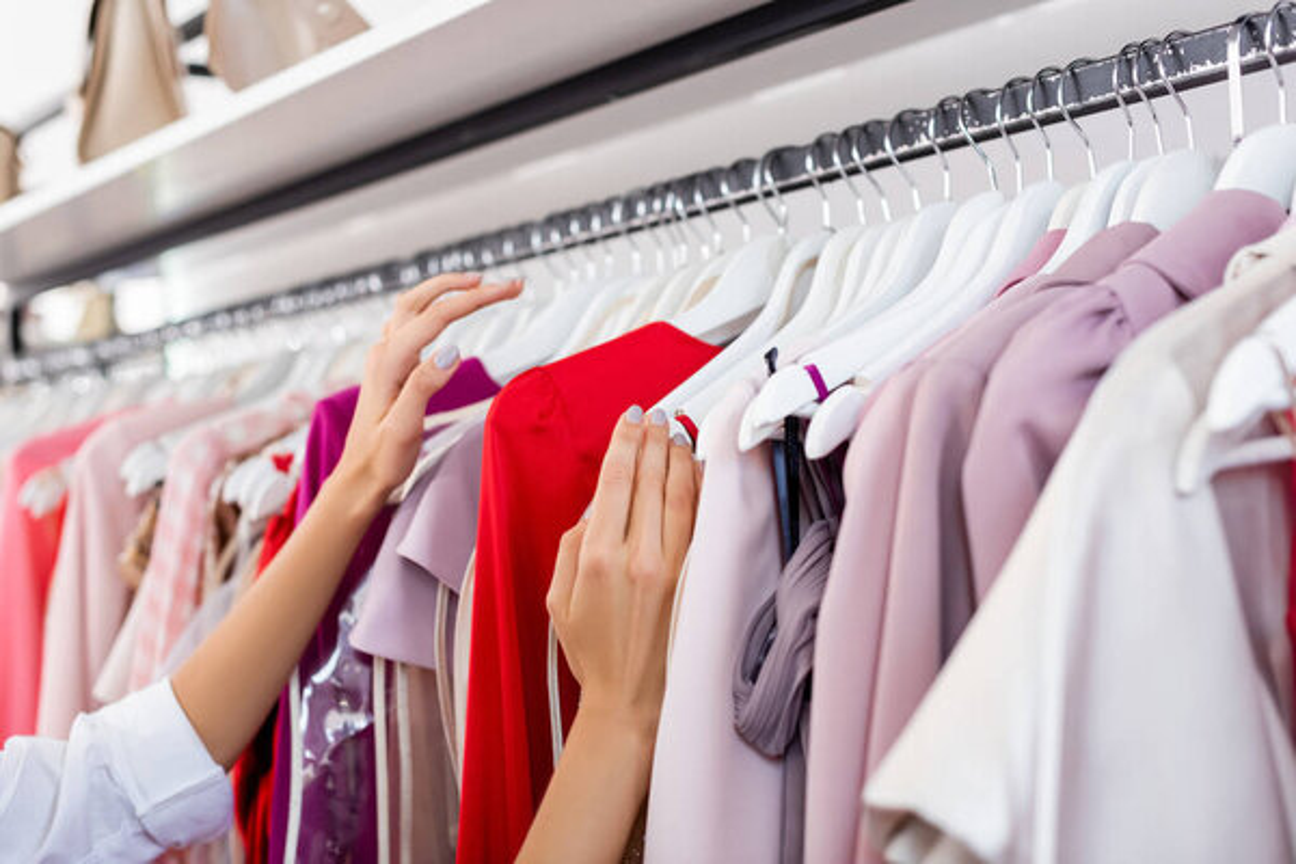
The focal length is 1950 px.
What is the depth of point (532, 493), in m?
1.26
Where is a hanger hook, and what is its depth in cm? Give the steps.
Location: (1078, 102)
Edge pixels: (1068, 63), (1089, 176)
Size in the image = √((1089 − 1068)² + (176 − 63)²) = 115 px
Physical size ≈ 7.4 cm
Distance from the camera = focal length × physical size / size in the image = 1950 × 7.4 / 115 = 125.5 cm
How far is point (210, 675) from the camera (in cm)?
134.1
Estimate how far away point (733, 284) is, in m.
1.39
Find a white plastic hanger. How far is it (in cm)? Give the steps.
Location: (949, 299)
Edge pixels: (815, 454), (1040, 182)
Size in the image = √((1040 − 815)² + (454 − 182)²) = 353 px
Physical size ≈ 21.4 cm
Distance from the camera = focal length × physical size / size in the image = 1950 × 21.4 / 353 = 118.2 cm
